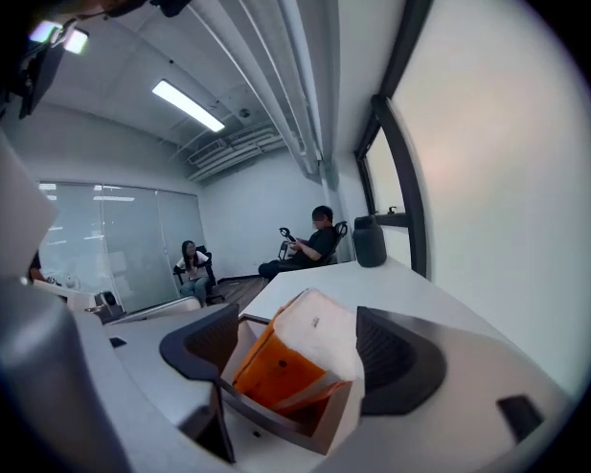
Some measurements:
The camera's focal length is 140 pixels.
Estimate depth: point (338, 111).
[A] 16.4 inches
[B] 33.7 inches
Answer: B
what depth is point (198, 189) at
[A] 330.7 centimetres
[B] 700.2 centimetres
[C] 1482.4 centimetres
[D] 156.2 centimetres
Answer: A
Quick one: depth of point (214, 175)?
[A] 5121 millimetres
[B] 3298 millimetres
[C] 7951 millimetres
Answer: B
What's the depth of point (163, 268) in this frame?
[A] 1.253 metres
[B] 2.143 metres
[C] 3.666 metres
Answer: B
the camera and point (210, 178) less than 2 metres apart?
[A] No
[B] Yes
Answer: A
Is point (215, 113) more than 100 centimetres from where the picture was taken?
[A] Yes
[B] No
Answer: A
